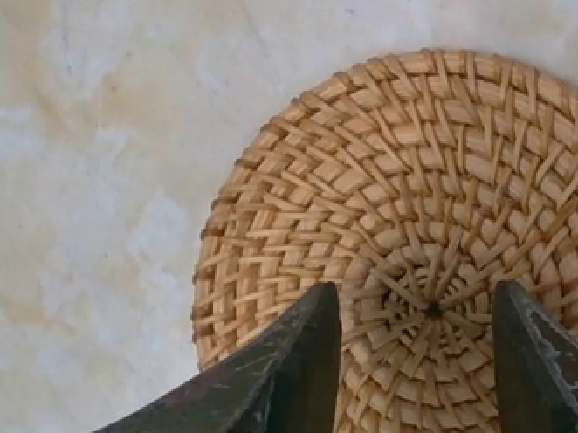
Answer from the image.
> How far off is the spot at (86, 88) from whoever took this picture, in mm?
198mm
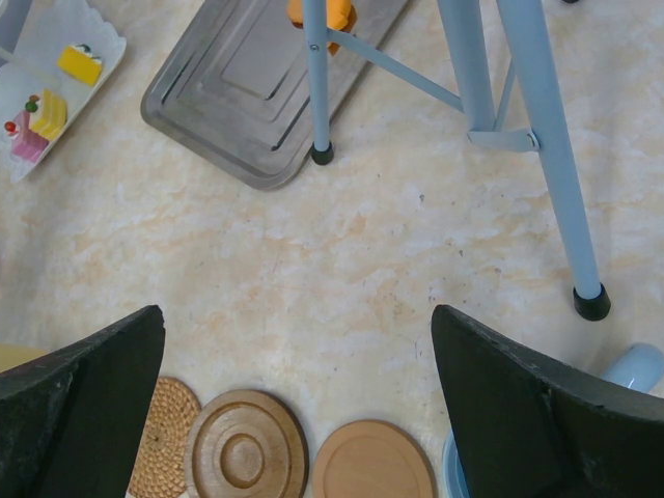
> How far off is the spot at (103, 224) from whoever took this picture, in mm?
516mm
